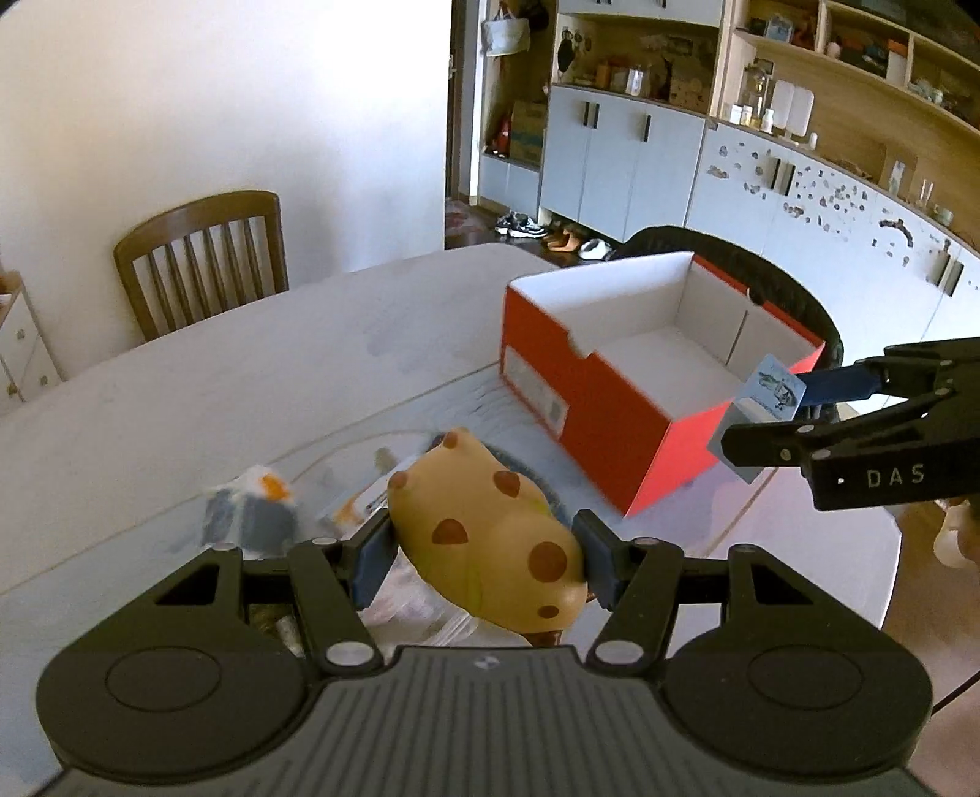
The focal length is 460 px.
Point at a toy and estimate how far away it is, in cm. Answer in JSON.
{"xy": [478, 530], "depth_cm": 12.6}
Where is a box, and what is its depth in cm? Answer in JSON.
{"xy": [631, 358], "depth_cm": 51.8}
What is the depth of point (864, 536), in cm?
33.3
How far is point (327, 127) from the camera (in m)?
1.00
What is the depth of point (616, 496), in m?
0.36
